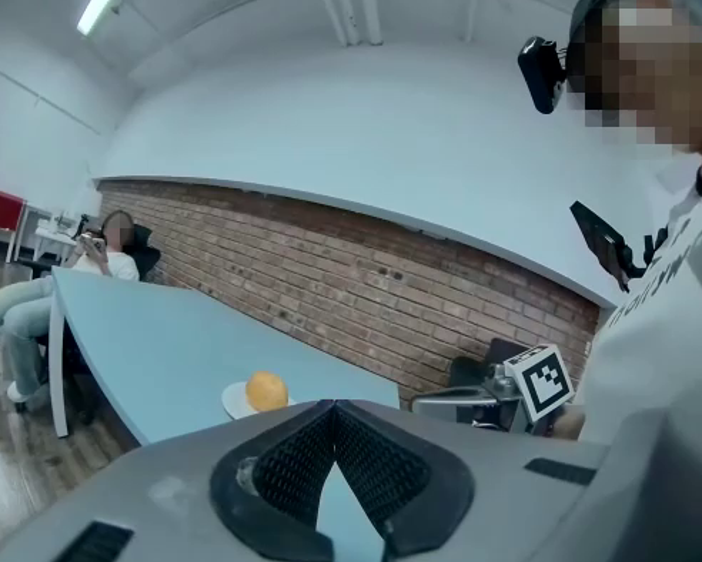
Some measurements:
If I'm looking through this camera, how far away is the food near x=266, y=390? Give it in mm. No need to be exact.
Around 331 millimeters.
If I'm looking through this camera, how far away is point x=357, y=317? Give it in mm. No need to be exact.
Around 960 millimeters.
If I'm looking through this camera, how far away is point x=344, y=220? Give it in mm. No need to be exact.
Around 1056 millimeters.
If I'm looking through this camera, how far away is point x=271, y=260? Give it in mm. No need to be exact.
Around 1081 millimeters.
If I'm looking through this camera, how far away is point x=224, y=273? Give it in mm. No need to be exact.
Around 1116 millimeters.
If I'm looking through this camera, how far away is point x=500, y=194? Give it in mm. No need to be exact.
Around 819 millimeters.
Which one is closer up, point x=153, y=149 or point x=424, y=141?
Pretty sure it's point x=424, y=141.
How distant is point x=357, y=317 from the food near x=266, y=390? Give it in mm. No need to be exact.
About 653 millimeters apart.
